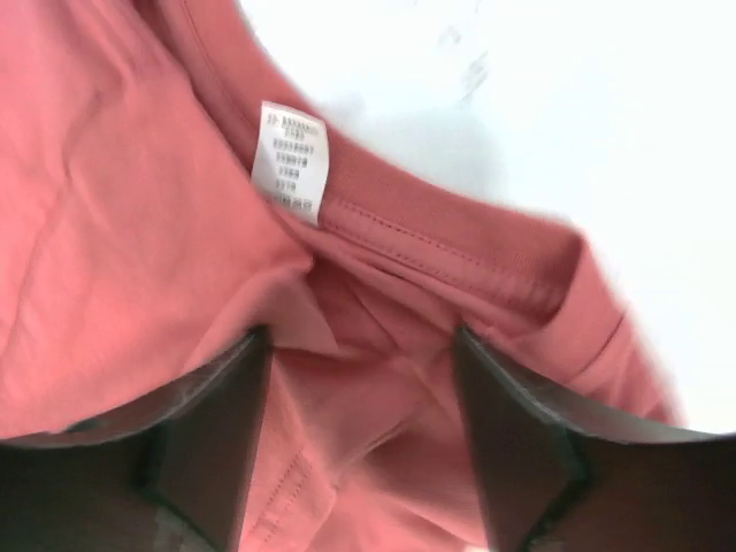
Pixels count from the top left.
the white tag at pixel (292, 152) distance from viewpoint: 138 millimetres
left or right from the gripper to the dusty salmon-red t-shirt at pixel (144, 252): Left
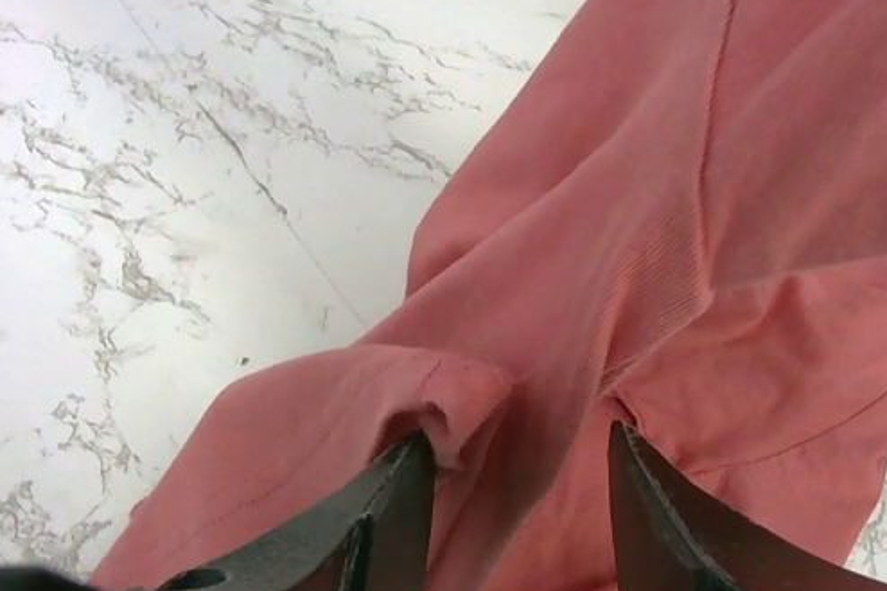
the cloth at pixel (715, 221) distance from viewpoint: 128 millimetres
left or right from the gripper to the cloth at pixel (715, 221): Right
